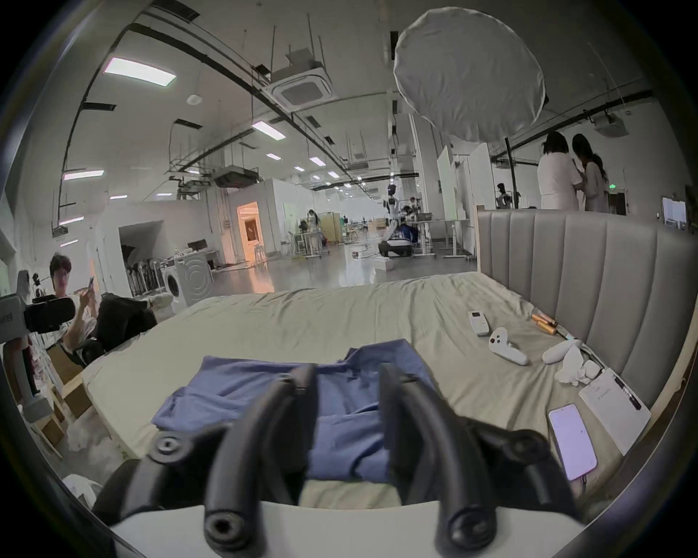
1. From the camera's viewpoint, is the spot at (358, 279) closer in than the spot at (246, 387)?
No.
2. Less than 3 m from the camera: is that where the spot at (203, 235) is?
No.
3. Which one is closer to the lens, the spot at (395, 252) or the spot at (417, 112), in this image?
The spot at (417, 112).
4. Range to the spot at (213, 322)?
Approximately 0.9 m.
